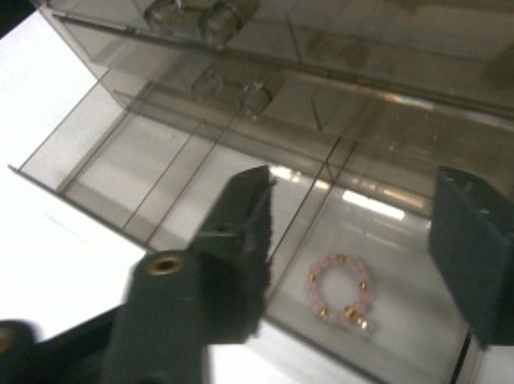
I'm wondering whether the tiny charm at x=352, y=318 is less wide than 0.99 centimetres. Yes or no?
No

